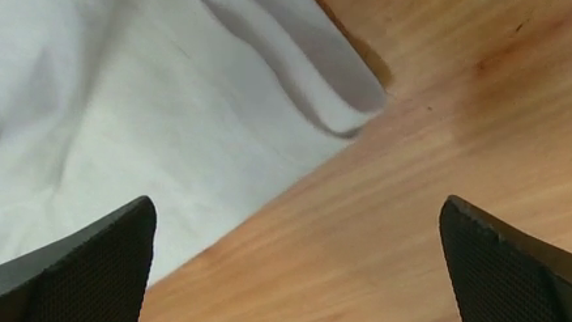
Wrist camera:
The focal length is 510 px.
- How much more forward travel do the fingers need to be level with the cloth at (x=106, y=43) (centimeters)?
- 5.8 cm
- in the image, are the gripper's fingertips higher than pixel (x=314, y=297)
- yes
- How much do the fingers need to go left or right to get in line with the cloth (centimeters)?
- 6.7 cm to the left
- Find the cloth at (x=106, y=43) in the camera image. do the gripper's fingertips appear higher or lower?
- lower
